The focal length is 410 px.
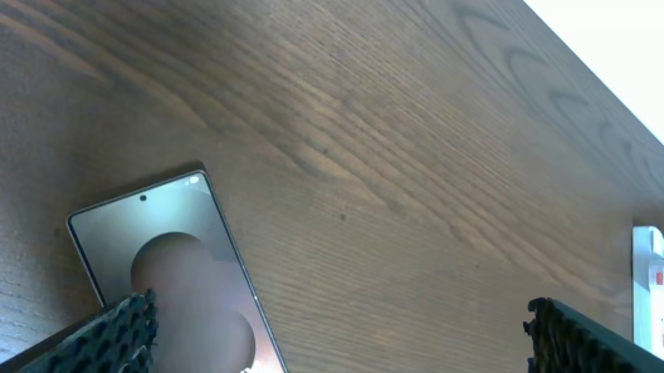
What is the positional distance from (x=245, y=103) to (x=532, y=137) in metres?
0.369

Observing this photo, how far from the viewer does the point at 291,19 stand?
32.2cm

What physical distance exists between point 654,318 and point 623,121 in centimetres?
31.5

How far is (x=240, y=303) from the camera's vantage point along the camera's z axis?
0.855 ft

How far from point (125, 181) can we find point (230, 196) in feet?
0.208

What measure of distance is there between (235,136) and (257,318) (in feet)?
0.399

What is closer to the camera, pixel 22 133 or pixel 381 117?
pixel 22 133

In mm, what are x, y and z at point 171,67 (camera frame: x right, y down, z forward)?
(-103, -77, 267)

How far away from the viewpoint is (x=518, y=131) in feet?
1.564

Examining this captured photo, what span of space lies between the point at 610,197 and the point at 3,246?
2.291 ft

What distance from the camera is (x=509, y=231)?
1.446ft

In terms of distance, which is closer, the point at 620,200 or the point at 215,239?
the point at 215,239

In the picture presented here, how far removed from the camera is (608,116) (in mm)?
627

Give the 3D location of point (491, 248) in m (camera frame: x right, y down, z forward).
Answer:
(0.166, 0.064, 0.419)

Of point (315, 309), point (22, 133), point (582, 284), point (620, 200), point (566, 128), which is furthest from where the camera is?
point (620, 200)

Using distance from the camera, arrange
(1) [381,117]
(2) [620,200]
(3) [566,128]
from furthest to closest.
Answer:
1. (2) [620,200]
2. (3) [566,128]
3. (1) [381,117]

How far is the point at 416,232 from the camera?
14.35 inches

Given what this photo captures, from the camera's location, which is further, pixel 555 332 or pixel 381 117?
pixel 381 117

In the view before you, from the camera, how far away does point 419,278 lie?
359mm

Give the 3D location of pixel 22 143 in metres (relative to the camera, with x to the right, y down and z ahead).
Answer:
(-0.162, -0.023, 0.220)

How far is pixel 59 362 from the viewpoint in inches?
2.74

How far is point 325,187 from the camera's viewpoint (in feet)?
1.045

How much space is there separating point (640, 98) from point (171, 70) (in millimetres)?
736
